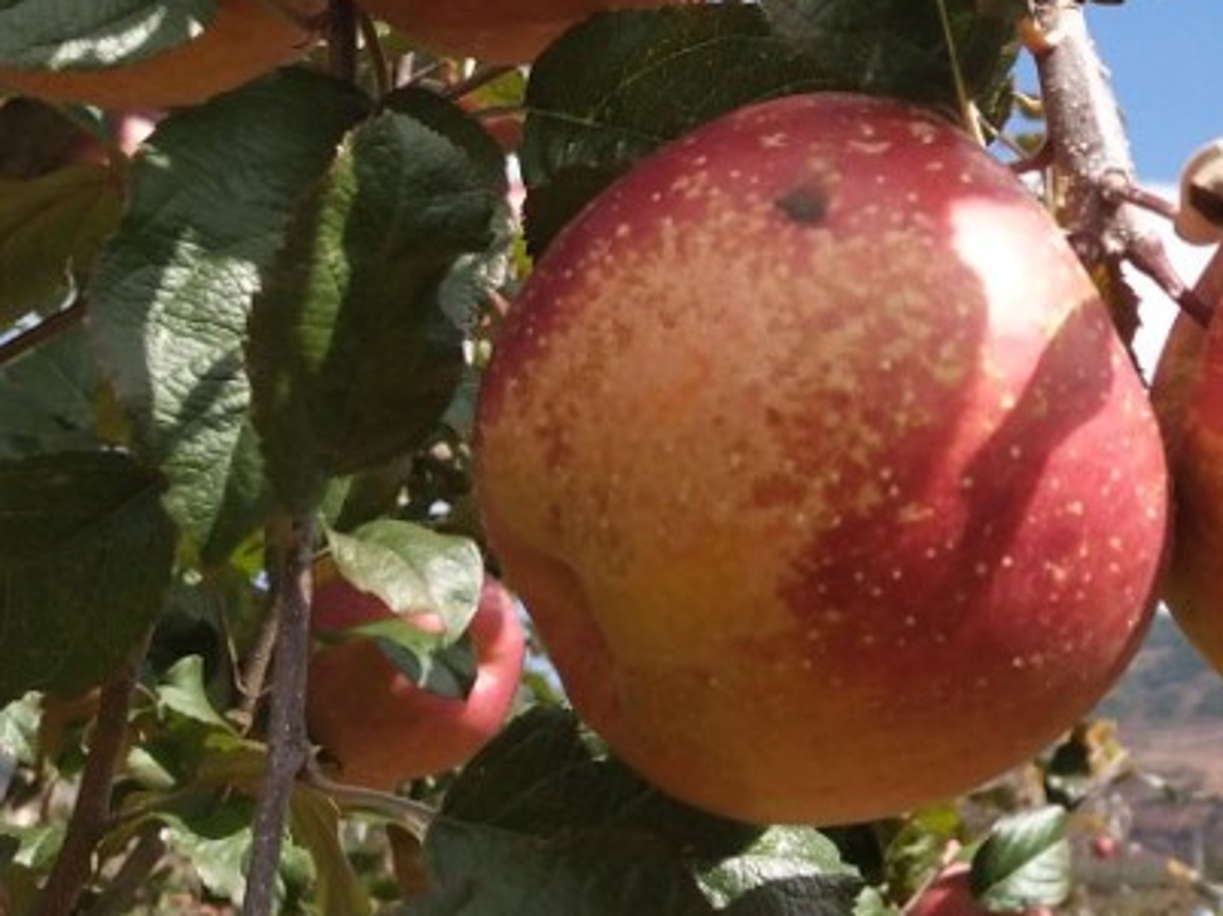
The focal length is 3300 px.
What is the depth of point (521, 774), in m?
0.458
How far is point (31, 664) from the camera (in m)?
0.474
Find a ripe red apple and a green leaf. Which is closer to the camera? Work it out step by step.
Ripe red apple: at (822, 467), depth ≈ 38.5 cm
Green leaf: at (211, 281), depth ≈ 43.3 cm
Compare the depths: 38.5 < 43.3
Closer: ripe red apple
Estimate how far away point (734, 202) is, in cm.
39.9
